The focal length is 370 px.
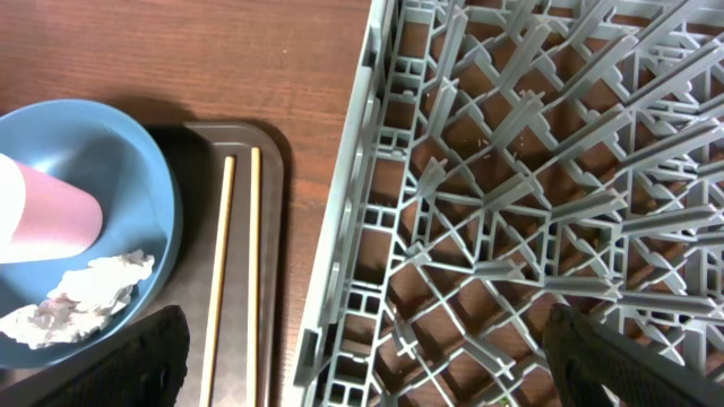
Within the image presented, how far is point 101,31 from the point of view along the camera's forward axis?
362 millimetres

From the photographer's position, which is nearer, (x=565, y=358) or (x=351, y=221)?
(x=565, y=358)

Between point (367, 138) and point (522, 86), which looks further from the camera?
point (522, 86)

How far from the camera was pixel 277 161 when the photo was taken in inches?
12.46

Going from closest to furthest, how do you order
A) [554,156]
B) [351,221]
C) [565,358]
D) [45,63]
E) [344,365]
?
[565,358] < [351,221] < [344,365] < [554,156] < [45,63]

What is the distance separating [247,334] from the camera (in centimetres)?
28.9

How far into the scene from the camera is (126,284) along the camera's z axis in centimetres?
27.8

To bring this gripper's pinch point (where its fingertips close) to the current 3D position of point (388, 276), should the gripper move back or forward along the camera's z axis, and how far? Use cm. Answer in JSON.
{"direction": "forward", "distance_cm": 18.6}

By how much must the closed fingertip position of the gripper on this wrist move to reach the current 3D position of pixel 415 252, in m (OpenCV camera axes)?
(0.044, 0.004, 0.185)

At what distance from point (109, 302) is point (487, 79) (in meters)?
0.356

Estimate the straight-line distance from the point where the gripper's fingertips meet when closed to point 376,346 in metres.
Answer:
0.193

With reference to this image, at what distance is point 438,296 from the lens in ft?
0.888

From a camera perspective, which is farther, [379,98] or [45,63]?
[45,63]

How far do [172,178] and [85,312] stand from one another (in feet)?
0.389

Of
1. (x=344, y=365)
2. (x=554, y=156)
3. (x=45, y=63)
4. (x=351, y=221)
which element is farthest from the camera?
(x=45, y=63)

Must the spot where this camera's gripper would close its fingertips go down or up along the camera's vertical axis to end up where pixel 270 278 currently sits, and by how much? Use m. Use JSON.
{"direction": "down", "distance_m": 0.027}

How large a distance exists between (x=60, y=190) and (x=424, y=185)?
267 millimetres

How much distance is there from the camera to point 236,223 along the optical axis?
31.0 centimetres

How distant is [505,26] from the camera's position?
1.057 feet

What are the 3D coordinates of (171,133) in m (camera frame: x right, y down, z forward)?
(-0.167, -0.060, 0.325)

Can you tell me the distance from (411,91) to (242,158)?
0.159 m

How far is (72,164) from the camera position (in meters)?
0.322

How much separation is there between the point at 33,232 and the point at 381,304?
24.2cm

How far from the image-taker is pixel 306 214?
312 mm

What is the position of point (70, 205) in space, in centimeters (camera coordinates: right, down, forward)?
(-21.8, 0.3, 27.6)

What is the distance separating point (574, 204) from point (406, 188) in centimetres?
11.9

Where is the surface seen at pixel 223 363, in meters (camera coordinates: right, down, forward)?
(-0.106, 0.127, 0.287)
